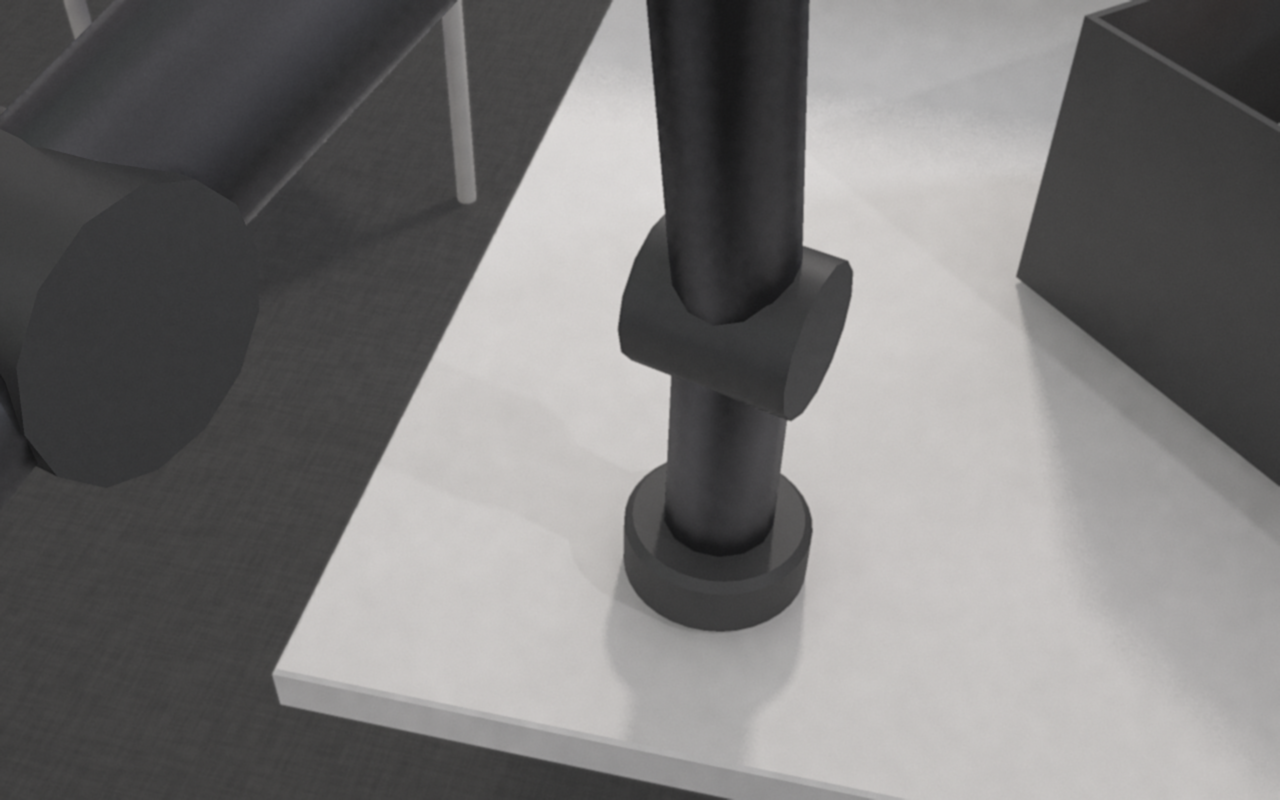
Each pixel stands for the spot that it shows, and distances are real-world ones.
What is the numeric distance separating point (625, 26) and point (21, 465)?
83.4 centimetres

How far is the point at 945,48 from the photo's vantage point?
40.31 inches

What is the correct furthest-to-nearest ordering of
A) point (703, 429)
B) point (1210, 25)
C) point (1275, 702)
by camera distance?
1. point (1210, 25)
2. point (1275, 702)
3. point (703, 429)

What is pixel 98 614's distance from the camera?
1.521 meters

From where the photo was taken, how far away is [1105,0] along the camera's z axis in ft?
3.555

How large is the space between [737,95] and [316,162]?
6.037 feet

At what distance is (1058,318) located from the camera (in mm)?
799

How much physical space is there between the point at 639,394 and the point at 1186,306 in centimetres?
28.9

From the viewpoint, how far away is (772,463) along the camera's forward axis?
0.589 metres

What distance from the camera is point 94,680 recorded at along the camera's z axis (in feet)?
4.785

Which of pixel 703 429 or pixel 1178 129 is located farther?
pixel 1178 129

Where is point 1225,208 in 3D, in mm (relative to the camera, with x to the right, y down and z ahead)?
(284, -93, 669)

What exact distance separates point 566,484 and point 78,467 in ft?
1.398

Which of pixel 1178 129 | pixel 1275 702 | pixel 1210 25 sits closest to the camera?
pixel 1275 702

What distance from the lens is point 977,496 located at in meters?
0.696

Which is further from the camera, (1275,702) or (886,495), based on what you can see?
(886,495)

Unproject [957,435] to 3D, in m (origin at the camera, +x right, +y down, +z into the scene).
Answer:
(0.168, 0.019, 0.727)

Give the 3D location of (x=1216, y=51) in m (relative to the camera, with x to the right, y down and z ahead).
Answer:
(0.326, -0.197, 0.779)

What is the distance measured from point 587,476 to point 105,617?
101.3 cm

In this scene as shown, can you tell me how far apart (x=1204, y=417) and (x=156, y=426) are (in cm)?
59.2

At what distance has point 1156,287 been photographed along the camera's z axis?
0.726 meters

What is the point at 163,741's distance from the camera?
1407 millimetres
